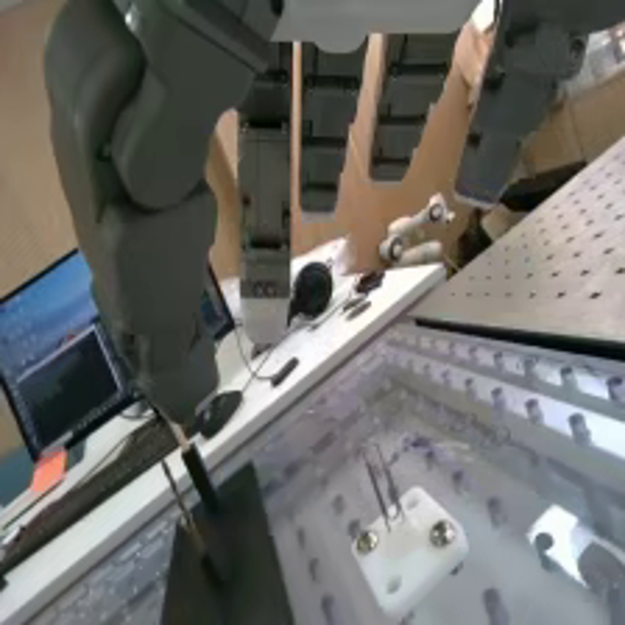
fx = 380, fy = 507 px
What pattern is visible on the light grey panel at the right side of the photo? The panel is covered with a regular grid of small dark holes.
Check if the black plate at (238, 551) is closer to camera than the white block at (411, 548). No
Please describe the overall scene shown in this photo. A dark grey robotic hand with several segmented fingers reaches down from the top of the view over a translucent surface with rows of holes. A small white piece with metal prongs and a dark piece with thin upright pins are on or above that surface. Behind them are a white desk with a computer monitor and various accessories, and a brown wall.
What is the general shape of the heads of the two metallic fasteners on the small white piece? Round
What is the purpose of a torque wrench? A torque wrench is used to tighten a fastener to a specified torque.
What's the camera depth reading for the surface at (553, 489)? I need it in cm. 15.0
